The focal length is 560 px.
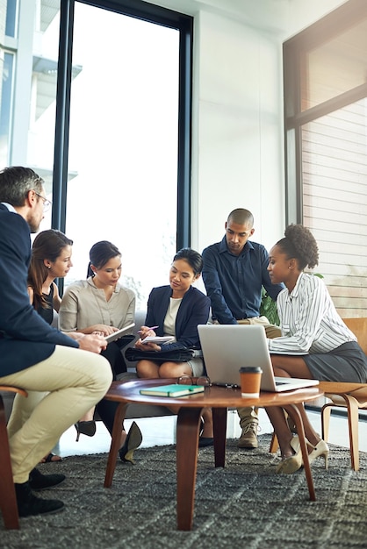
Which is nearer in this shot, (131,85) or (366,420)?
(366,420)

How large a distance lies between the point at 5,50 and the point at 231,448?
11.1 feet

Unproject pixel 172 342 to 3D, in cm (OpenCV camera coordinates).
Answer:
(-6, 37, 310)

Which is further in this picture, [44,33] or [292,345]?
[44,33]

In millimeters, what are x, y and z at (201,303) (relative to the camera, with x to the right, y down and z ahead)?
(101, 165, 3158)

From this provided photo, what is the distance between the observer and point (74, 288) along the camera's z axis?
315cm

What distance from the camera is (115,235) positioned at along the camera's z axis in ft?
15.8

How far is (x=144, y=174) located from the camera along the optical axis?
504cm

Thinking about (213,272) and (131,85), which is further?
(131,85)

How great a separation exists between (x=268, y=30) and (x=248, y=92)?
67 centimetres

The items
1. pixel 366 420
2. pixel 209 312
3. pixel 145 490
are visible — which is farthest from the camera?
pixel 366 420

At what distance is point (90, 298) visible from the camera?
3.14m

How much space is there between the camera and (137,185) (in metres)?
5.00

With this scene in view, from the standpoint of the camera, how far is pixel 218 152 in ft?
17.0

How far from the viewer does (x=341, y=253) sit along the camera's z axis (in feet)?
15.7

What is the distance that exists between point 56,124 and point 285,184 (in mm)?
2242

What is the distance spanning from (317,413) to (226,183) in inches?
85.9

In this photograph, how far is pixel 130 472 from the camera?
240cm

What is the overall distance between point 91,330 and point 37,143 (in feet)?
6.87

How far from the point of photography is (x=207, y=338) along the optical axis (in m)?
2.20

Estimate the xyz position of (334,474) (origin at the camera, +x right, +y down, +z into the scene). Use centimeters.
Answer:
(64, 85, 238)

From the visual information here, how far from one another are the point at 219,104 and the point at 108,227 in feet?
5.24

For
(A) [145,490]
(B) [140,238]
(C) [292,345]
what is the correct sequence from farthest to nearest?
(B) [140,238] → (C) [292,345] → (A) [145,490]
